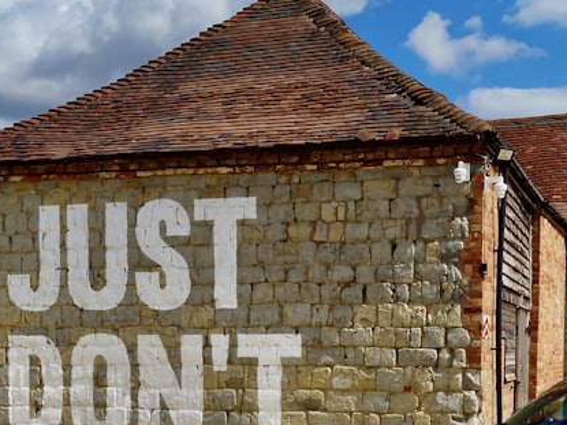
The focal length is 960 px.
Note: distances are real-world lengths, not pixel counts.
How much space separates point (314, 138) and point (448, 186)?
1.62 meters

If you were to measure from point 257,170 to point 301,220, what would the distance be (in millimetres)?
785

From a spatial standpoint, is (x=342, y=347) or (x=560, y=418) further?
(x=342, y=347)

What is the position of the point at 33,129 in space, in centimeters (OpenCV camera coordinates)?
(-317, -105, 1299)

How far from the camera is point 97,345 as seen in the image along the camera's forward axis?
38.3ft

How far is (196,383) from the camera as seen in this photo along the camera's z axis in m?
11.2

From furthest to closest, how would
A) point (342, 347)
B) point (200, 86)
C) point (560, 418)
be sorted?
point (200, 86)
point (342, 347)
point (560, 418)

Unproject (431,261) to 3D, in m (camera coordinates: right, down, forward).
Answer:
(1.59, 0.53, 10.31)

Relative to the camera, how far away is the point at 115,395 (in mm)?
11519

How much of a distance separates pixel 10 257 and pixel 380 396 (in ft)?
16.2

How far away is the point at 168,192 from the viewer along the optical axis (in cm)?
1162

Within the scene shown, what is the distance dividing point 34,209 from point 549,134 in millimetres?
14756

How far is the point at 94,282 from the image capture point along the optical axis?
11.7 m

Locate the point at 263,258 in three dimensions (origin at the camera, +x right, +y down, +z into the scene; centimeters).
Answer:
(-22, 54, 1112)

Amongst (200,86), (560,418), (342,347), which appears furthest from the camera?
(200,86)

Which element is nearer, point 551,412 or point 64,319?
point 551,412

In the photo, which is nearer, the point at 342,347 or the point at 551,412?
the point at 551,412

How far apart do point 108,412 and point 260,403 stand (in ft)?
6.26

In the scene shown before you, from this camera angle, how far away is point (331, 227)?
10863mm

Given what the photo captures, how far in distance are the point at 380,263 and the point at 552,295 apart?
6724 millimetres

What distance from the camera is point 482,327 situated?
32.9 feet

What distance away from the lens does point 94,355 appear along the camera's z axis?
38.3 feet

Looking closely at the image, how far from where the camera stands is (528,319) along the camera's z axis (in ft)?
47.1
